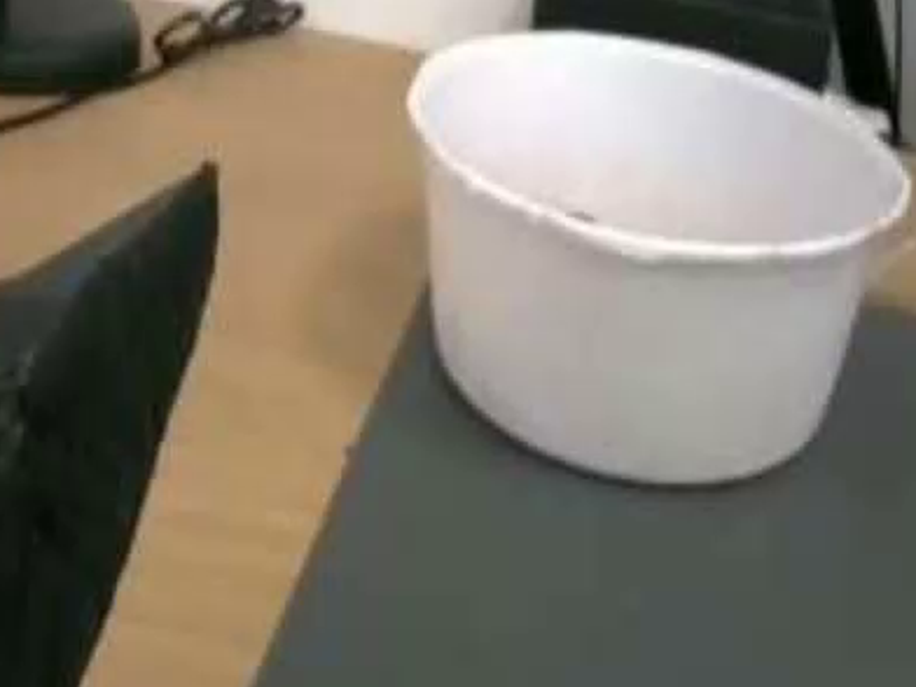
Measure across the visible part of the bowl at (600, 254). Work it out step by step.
Real span ≈ 18.1 cm
Edge pixels: (425, 220), (859, 304)
Span in pixels = √((859 − 425)² + (304 − 220)²) = 442 px
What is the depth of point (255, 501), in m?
0.442
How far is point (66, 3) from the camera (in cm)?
78.7
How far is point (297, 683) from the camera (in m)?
0.369
